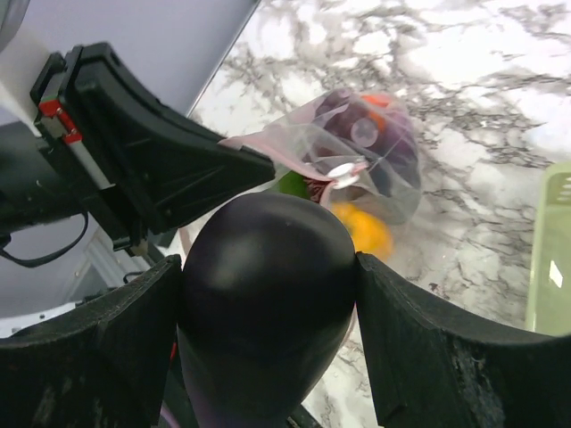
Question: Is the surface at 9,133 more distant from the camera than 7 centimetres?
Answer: Yes

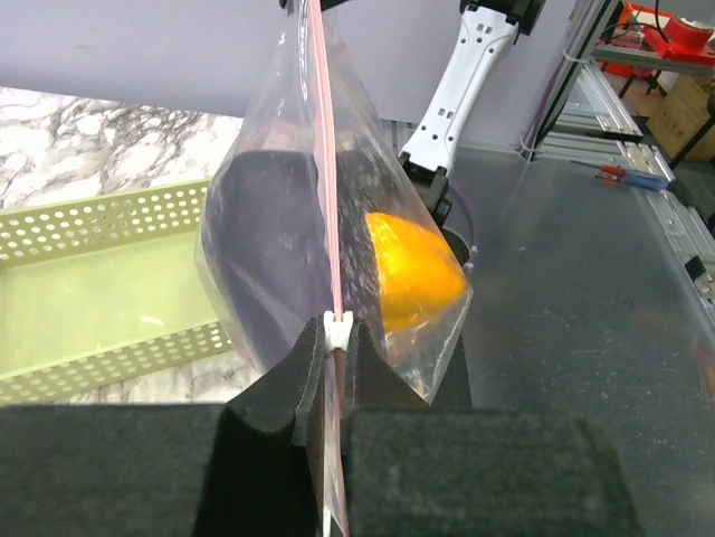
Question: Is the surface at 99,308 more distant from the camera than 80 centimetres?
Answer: No

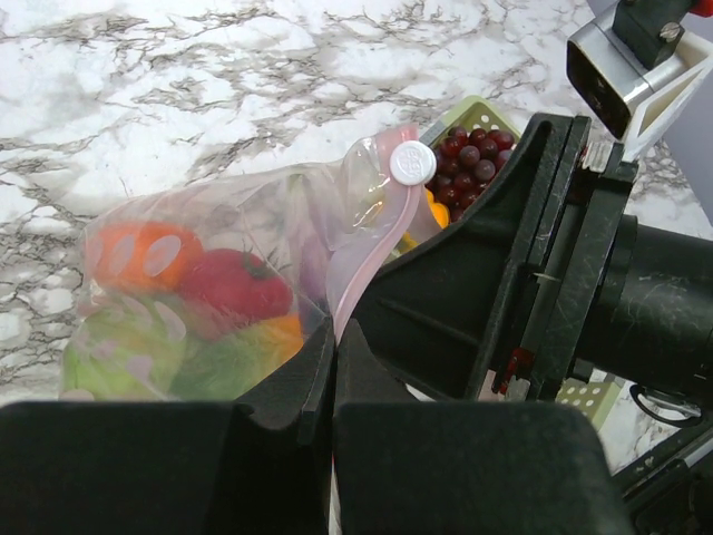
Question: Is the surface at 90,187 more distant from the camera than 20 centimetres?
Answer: Yes

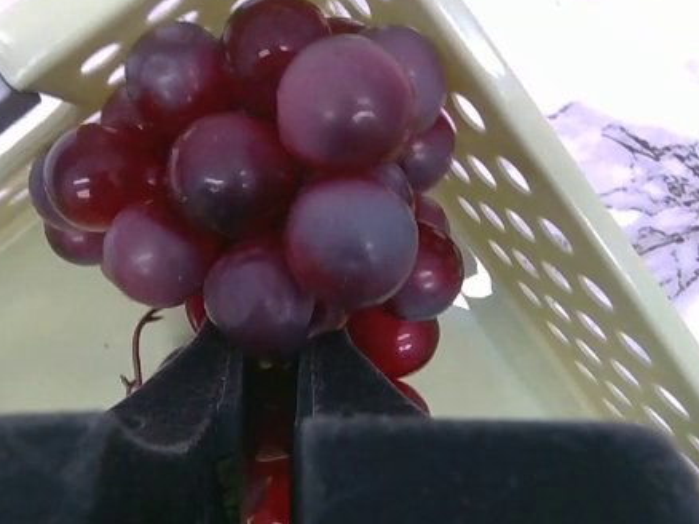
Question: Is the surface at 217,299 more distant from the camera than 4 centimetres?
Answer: Yes

